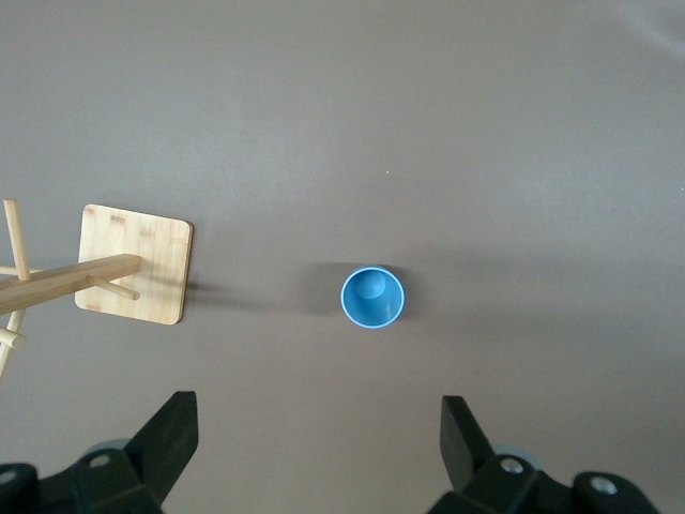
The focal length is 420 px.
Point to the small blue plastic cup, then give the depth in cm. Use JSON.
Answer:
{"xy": [373, 298], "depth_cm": 62.4}

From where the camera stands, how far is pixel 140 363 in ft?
2.12

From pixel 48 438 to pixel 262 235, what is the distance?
0.48 metres

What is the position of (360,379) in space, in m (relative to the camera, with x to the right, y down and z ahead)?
(0.022, 0.184, 0.646)

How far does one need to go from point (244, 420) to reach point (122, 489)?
606 millimetres

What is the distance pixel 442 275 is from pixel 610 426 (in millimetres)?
365

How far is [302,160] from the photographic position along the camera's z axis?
0.60 metres

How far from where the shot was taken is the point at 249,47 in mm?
584

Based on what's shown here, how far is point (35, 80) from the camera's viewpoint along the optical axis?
0.59 meters

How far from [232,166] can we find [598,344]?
24.26 inches

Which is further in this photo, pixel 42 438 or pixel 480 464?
pixel 42 438

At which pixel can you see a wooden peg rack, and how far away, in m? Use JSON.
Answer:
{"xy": [136, 263], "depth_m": 0.603}

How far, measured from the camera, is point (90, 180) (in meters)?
0.61

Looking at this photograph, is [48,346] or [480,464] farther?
[48,346]

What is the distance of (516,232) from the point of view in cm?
61.4

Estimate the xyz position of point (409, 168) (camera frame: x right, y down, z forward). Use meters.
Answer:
(0.092, -0.135, 0.604)

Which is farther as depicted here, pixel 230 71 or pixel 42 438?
pixel 42 438

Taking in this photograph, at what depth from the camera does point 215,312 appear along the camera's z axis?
2.084 ft

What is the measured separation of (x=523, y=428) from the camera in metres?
0.65
